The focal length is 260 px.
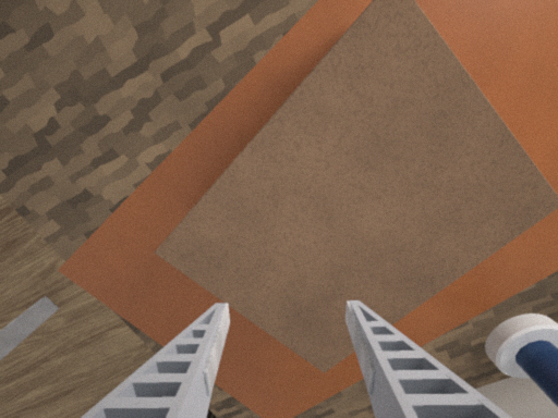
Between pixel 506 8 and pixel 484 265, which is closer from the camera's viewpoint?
pixel 506 8

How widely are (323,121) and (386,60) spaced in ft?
0.16

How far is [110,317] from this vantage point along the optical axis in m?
1.35

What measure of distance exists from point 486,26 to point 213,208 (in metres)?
0.27

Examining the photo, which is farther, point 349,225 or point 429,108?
point 349,225

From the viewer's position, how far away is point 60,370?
149.2 cm

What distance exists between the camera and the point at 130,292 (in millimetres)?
316

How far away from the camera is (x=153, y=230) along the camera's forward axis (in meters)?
0.28

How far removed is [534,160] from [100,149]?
0.43 meters

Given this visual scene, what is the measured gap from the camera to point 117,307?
32.4cm

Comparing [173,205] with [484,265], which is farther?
[484,265]

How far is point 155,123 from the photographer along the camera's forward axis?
0.25m

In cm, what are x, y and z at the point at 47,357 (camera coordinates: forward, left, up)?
(145.6, 131.3, -84.3)

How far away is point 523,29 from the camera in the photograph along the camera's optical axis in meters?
0.22

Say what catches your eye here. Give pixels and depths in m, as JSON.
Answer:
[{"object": "box", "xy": [362, 191], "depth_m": 0.181}]

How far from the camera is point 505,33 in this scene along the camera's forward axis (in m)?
0.22

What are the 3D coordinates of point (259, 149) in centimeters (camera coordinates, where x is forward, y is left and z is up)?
(17.1, 1.3, 4.0)

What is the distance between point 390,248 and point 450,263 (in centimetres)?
5.1
